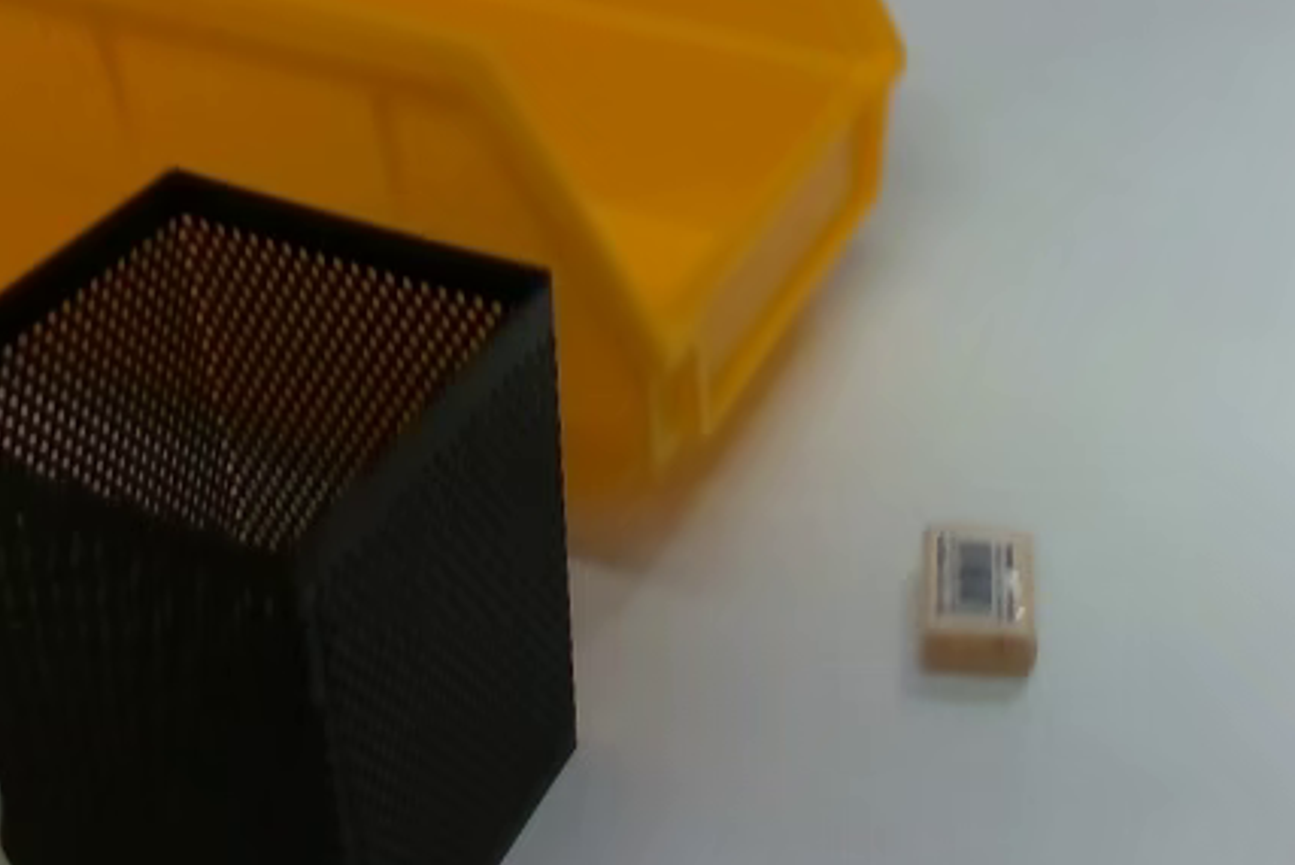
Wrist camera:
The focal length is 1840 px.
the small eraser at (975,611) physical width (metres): 0.022
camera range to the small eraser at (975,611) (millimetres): 367
